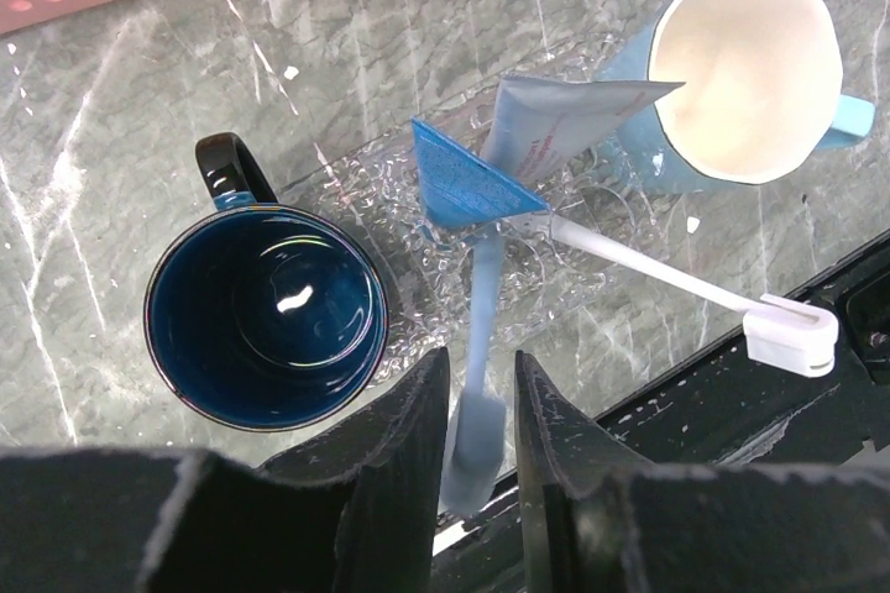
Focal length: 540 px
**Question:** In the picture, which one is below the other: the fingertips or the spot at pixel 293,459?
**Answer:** The spot at pixel 293,459 appears below the fingertips in the picture.

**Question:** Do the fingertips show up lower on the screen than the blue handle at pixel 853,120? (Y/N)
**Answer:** Y.

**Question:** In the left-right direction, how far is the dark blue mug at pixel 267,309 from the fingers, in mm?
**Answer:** 117 millimeters left, roughly.

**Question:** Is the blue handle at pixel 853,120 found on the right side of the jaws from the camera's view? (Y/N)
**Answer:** Y

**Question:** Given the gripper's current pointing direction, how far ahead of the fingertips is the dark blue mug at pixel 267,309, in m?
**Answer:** Estimated 0.088 meters.

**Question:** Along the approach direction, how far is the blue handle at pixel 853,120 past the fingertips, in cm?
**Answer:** 12.3 centimeters ahead.

